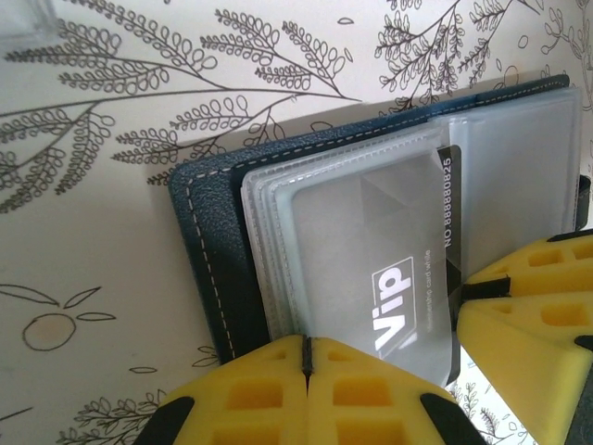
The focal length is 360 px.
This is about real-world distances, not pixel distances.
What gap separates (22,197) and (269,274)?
50 mm

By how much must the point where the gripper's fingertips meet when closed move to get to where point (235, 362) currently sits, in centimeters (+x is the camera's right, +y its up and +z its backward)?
(-1.5, 0.5, 1.7)

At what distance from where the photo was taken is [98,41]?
0.216 feet

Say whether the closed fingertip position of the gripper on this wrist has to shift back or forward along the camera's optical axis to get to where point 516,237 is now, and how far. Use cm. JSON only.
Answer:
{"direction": "forward", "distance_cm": 4.2}

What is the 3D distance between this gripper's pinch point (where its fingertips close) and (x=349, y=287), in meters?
0.021

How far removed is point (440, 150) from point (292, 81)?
0.045 meters

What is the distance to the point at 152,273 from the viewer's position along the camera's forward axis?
7.9cm

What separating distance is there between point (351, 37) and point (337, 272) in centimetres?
6.1

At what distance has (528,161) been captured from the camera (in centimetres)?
12.7

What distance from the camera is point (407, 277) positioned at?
0.341 feet

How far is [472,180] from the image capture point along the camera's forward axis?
0.114 metres

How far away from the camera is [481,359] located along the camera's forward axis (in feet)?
0.367

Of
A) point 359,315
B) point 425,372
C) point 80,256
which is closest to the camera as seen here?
point 80,256

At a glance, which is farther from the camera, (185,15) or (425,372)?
(425,372)

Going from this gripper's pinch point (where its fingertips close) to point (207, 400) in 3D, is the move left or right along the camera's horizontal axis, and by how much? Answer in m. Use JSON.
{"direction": "left", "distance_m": 0.018}

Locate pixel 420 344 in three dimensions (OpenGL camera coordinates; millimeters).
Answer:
(38, -38, -114)

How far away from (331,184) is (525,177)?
0.087 meters

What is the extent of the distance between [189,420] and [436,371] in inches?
3.65

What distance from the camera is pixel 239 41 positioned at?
0.259 ft

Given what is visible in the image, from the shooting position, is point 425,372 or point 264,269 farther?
point 425,372

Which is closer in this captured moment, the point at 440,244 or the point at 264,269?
the point at 264,269

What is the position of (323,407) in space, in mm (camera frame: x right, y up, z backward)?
(4, -31, -60)

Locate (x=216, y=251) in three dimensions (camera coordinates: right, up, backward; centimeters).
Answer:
(-1.8, -0.6, -7.9)

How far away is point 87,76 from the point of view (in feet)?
0.217

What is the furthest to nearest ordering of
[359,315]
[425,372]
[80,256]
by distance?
[425,372] > [359,315] > [80,256]

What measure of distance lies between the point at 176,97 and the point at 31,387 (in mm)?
65

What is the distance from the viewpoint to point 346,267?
3.61 inches
